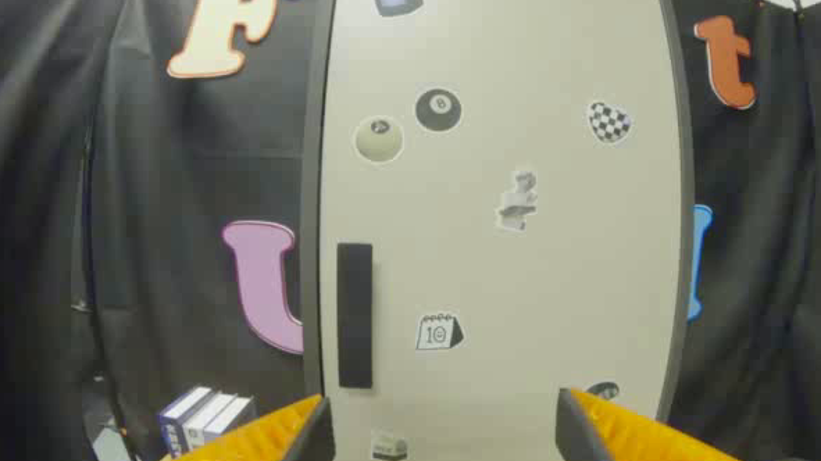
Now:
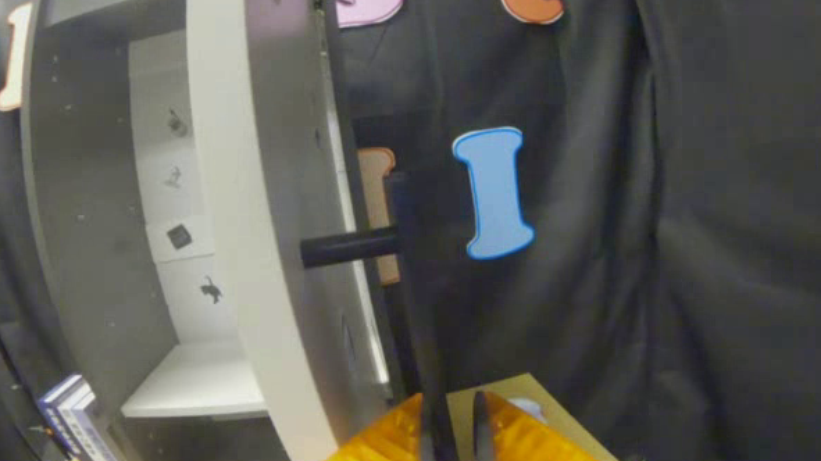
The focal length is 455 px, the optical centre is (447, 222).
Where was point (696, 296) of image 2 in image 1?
[817, 375]
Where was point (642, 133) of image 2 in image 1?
[801, 221]
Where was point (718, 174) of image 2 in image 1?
out of view
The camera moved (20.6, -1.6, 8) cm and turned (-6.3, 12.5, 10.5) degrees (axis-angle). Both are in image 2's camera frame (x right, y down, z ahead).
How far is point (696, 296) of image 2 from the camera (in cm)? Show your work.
Match in image 1: (817, 375)
Lens distortion: too large to triangulate
Depth by eye ≈ 94.4 cm
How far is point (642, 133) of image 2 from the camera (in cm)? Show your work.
Match in image 1: (801, 221)
Lens distortion: too large to triangulate
Depth by eye ≈ 100.5 cm
